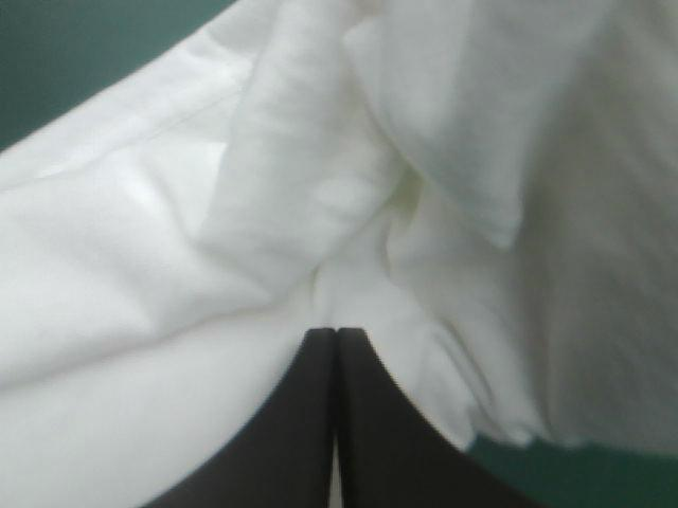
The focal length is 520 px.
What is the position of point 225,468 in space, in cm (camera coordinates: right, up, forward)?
(-1.4, -3.0, 6.6)

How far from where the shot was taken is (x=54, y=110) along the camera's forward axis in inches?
5.94

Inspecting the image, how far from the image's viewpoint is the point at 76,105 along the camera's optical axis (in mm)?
151

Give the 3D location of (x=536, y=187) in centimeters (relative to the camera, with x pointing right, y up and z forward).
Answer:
(5.0, 1.0, 13.1)

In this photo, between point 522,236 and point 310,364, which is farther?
point 522,236

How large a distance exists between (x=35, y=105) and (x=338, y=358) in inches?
4.56

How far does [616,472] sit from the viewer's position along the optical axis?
16.4 cm

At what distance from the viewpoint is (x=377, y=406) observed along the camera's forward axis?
0.083 m

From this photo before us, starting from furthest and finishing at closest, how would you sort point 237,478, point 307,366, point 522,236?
1. point 522,236
2. point 307,366
3. point 237,478

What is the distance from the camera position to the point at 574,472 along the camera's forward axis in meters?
0.163

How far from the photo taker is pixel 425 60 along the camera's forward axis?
125mm

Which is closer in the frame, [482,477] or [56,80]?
[482,477]

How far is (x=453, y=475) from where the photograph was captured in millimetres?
65

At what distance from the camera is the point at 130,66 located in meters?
0.153

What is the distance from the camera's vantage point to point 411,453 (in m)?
0.070

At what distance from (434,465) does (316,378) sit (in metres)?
0.030

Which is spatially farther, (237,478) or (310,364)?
(310,364)

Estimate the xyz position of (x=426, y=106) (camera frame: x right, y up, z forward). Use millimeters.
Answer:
(22, 29, 126)

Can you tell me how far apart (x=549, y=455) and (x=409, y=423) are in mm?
107

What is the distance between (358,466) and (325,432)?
0.039 ft

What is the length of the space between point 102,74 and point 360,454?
0.432 feet

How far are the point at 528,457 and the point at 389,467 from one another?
11.5cm

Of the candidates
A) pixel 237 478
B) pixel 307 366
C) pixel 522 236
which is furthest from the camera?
pixel 522 236
